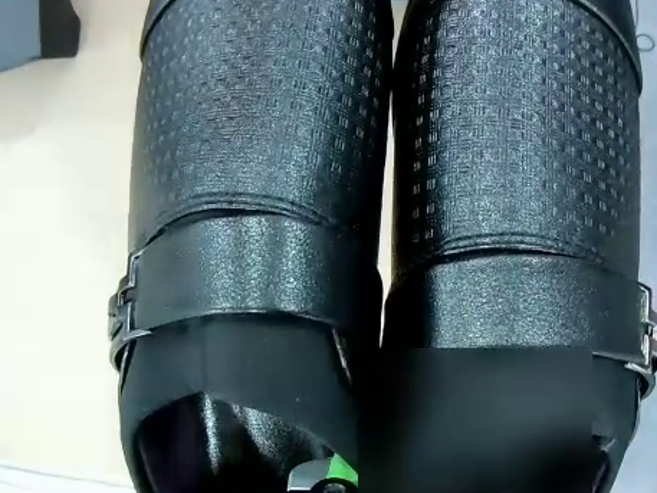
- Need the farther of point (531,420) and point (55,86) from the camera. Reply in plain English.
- Of point (531,420) and point (55,86), the camera is farther from point (55,86).
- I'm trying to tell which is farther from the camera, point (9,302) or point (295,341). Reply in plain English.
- Given point (9,302) and point (295,341), the farther one from the lens is point (9,302).
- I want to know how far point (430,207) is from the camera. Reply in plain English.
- By my estimate, point (430,207) is 12.1 centimeters from the camera.
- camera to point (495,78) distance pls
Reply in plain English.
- The range from the camera to point (495,78) is 11.5 centimeters.
